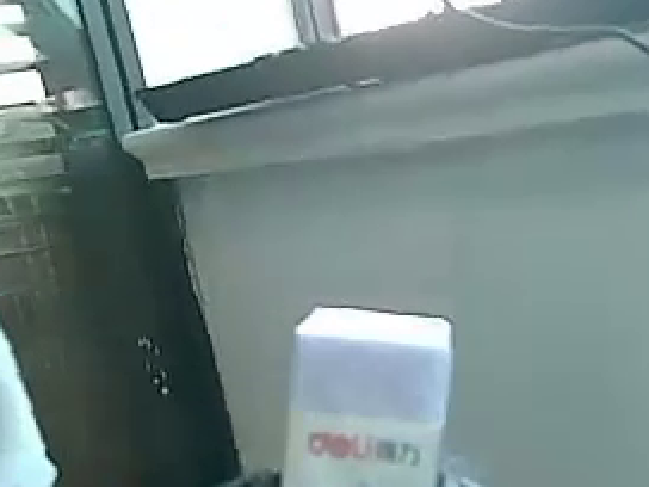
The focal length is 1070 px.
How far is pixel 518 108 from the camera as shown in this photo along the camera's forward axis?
0.417m

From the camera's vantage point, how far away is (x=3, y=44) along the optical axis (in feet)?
1.980

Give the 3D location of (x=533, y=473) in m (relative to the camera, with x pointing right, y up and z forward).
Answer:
(0.103, -0.114, 0.521)

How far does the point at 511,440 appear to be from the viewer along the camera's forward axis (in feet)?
1.706

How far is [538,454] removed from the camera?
51.3 cm

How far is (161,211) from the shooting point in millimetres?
626

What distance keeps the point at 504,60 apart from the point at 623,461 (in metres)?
0.193

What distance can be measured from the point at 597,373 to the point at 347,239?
0.148 meters

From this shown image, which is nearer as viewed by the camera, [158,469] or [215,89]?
[215,89]

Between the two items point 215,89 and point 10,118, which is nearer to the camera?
point 215,89

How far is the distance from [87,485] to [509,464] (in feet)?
0.822

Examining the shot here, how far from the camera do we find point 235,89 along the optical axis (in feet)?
1.697

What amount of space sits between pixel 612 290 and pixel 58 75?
13.16 inches

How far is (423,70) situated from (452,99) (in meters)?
0.017

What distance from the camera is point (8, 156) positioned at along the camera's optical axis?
600 millimetres

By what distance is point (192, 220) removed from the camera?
640mm

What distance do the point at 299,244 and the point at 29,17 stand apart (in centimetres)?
19.5

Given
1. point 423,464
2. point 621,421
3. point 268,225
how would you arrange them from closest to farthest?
point 423,464 → point 621,421 → point 268,225

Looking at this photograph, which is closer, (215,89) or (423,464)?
(423,464)

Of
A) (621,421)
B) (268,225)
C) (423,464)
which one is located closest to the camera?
(423,464)

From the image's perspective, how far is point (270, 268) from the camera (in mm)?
598

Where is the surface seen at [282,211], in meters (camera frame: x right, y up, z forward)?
(-0.022, 0.017, 0.575)

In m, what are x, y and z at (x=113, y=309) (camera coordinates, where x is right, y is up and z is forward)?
(-0.121, -0.038, 0.628)
